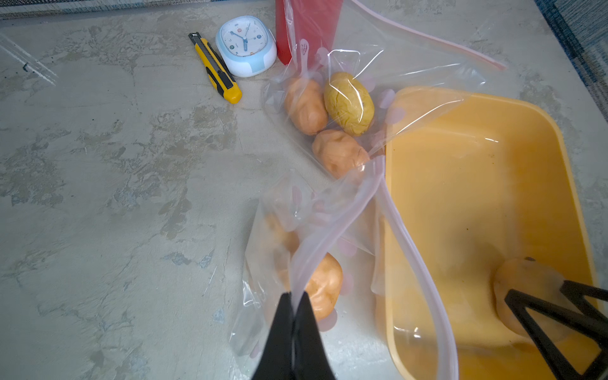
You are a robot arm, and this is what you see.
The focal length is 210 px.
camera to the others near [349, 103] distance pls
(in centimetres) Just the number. 28.2
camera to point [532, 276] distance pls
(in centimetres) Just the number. 26.1
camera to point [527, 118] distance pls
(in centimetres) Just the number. 31.7
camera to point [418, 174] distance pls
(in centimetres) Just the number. 34.8
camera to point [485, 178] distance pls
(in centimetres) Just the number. 35.1
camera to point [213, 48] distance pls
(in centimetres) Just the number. 40.4
